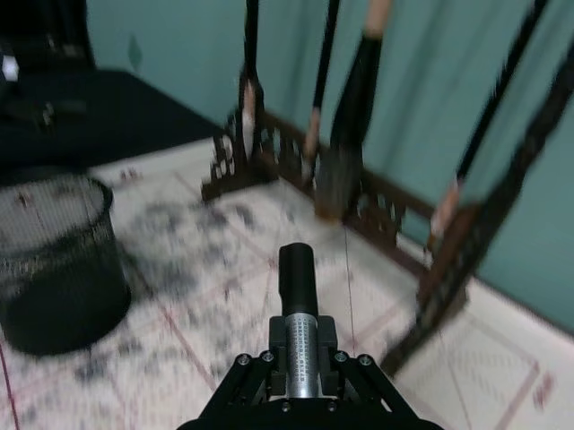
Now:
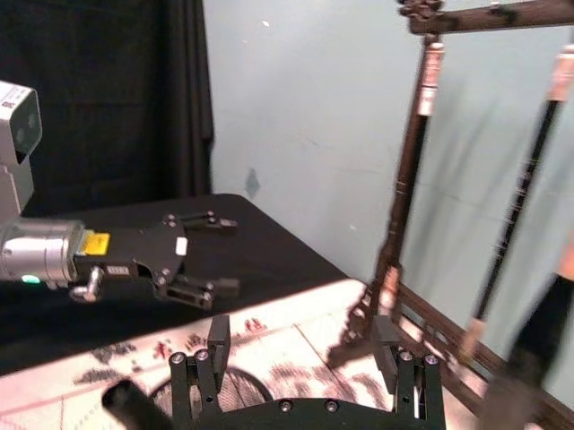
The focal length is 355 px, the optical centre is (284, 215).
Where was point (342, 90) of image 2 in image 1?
out of view
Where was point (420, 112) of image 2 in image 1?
out of view
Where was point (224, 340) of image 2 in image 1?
on the gripper
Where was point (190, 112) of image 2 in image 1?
out of view
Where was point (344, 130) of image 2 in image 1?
out of view
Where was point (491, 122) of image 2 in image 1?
out of view
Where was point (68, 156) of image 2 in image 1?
out of view
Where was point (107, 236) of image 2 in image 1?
out of view
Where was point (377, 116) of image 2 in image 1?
out of view
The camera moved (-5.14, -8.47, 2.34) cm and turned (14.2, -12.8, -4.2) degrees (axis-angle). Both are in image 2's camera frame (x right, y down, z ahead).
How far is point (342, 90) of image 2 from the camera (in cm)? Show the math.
In image 1: out of view, so can't triangulate
Depth ≈ 52.0 cm
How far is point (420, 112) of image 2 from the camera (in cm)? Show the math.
In image 1: out of view, so can't triangulate
Depth ≈ 26.8 cm
